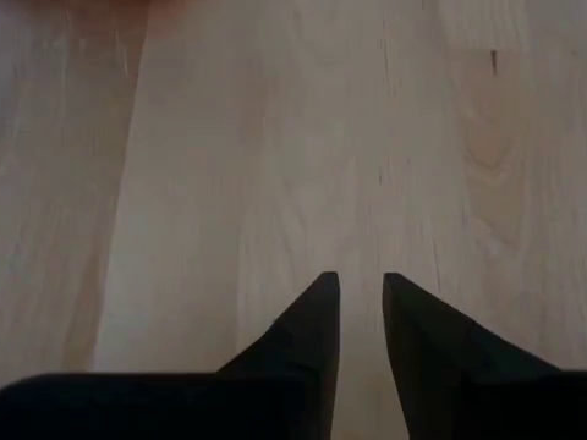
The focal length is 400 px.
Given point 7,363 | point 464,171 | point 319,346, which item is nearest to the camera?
point 319,346

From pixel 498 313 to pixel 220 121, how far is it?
0.124 metres

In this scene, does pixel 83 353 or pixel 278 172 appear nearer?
pixel 83 353

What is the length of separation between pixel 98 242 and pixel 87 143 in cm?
3.9

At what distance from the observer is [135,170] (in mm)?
148

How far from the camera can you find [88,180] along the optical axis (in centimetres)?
14.7

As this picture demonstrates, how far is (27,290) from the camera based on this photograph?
5.25 inches

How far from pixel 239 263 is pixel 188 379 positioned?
101 mm

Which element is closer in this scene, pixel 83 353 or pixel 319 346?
pixel 319 346

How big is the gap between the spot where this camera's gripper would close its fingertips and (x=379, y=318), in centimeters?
2.7

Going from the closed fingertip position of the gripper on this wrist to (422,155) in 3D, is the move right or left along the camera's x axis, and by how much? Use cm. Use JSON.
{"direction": "right", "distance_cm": 3.1}

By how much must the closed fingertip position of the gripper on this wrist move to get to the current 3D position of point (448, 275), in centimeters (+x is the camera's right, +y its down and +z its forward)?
(3.5, -0.1, 2.7)

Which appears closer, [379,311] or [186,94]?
[379,311]

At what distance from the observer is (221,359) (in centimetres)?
12.6

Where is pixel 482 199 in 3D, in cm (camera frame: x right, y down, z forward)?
(7.2, -0.8, 14.5)

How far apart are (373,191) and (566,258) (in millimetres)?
76

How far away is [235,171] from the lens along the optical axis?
149 millimetres

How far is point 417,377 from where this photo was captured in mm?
76

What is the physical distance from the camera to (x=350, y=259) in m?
0.137

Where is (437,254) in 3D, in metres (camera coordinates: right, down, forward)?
(0.052, 0.012, 0.138)

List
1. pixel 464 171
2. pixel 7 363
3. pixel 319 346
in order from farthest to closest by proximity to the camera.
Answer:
1. pixel 464 171
2. pixel 7 363
3. pixel 319 346

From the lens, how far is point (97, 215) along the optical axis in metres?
0.142

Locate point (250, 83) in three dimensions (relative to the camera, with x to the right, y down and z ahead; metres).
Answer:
(-0.017, -0.055, 0.162)

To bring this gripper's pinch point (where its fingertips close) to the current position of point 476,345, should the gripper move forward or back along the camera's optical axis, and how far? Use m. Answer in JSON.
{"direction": "back", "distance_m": 0.044}

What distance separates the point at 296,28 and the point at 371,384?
14.6cm

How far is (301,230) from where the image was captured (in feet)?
0.462

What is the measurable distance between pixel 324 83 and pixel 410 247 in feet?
0.249
